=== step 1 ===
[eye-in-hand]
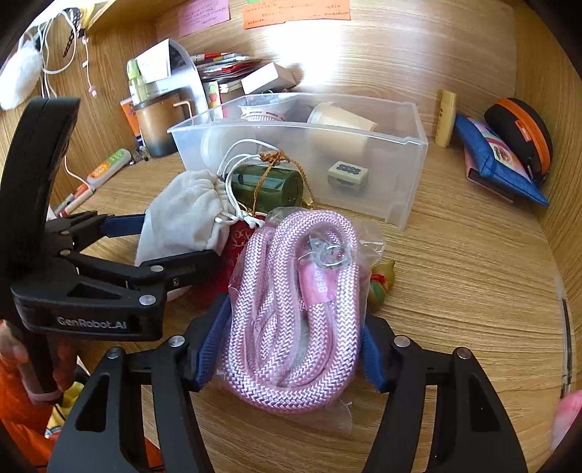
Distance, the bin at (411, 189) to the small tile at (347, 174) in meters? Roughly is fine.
I get 0.05 meters.
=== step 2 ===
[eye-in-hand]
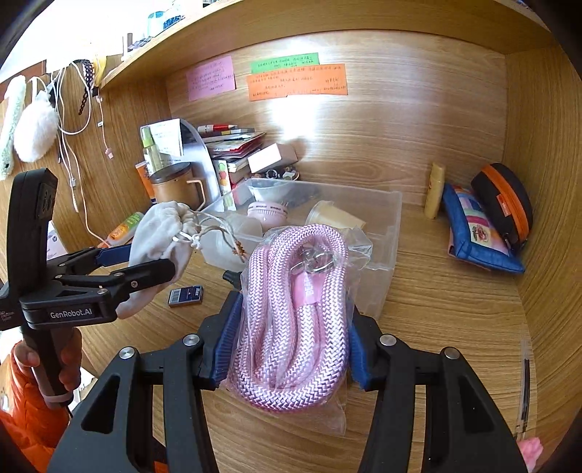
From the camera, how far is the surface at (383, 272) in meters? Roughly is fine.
Close to 0.18 meters.
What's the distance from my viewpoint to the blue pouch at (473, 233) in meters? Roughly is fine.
Its depth is about 0.22 meters.
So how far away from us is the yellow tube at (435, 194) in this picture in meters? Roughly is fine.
Somewhere near 0.32 meters.
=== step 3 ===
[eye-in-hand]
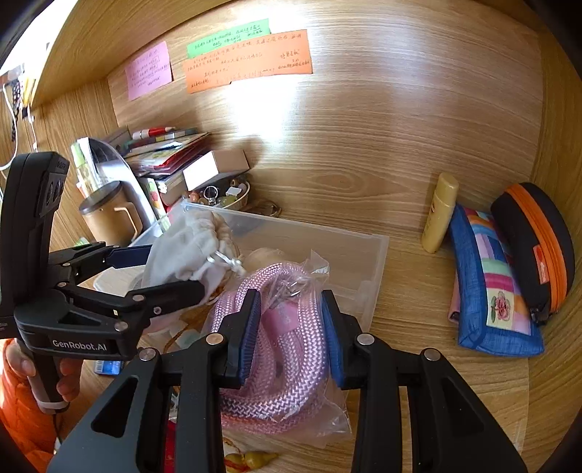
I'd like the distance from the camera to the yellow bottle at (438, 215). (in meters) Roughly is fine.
The depth is 0.22 meters.
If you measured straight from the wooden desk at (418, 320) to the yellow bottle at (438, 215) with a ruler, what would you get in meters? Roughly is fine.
Close to 0.12 meters.
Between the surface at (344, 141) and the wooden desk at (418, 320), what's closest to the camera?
The wooden desk at (418, 320) is in front.
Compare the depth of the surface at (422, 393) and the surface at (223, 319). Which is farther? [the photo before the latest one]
Looks like the surface at (422, 393).
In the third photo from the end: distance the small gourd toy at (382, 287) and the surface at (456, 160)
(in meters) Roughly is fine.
Close to 0.30 meters.
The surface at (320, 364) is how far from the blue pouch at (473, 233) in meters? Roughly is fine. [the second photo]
I get 0.27 meters.
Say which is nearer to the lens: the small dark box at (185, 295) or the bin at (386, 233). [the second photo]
Going with the small dark box.
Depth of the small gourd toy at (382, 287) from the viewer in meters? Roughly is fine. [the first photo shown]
0.12 meters from the camera.
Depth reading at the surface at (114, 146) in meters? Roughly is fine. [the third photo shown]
The camera is 0.34 meters from the surface at (114, 146).
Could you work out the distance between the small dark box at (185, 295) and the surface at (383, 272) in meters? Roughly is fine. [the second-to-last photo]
About 0.23 meters.
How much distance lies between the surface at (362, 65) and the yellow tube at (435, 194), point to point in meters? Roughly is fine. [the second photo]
Straight line: 0.26 meters.
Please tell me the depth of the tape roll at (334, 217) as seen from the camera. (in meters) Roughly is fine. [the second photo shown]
The depth is 0.27 meters.
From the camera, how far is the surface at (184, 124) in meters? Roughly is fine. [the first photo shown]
Roughly 0.22 meters from the viewpoint.
